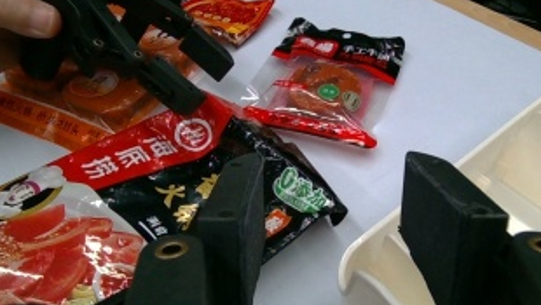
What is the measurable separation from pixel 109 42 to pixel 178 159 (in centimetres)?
8.3

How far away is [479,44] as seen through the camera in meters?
0.370

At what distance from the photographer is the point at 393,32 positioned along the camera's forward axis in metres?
0.390

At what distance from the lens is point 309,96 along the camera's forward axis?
296mm

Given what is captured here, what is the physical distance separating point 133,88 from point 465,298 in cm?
29.4

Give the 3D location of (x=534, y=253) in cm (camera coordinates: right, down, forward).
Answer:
(4.5, 1.7, 6.1)

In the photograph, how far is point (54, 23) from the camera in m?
0.227

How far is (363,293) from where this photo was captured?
13.4 centimetres

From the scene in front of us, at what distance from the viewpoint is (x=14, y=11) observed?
0.223 meters

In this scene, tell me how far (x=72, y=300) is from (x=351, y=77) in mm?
246

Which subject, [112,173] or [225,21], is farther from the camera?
[225,21]

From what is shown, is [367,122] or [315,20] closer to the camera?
[367,122]

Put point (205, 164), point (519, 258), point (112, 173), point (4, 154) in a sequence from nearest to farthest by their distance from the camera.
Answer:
point (519, 258), point (112, 173), point (205, 164), point (4, 154)

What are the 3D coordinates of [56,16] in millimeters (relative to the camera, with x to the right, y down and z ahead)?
(-122, -78, 227)

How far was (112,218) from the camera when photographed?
216 mm

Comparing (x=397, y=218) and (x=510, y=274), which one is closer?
(x=510, y=274)

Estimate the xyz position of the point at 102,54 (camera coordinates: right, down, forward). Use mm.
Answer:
(-100, -59, 236)

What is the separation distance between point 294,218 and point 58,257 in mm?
120

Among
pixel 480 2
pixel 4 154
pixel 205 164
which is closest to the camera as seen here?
pixel 205 164

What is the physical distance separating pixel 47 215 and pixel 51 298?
50 millimetres

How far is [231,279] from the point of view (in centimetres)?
7.3

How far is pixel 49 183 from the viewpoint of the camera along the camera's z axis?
22.8 cm

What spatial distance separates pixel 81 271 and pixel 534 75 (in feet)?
1.280
